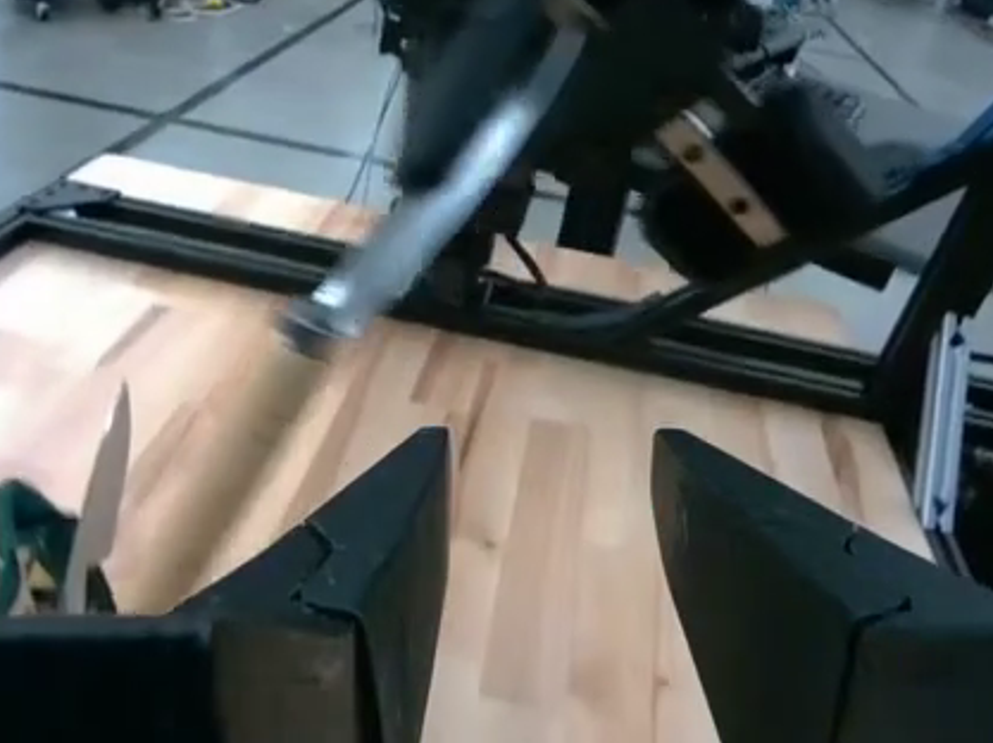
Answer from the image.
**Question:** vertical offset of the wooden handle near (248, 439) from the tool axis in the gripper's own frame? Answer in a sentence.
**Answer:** The gripper should go 180 mm down.

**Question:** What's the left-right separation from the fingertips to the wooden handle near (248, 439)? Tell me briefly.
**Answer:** Something like 162 mm to the left.

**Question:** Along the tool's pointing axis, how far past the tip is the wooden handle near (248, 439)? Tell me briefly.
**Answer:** Estimated 341 mm.

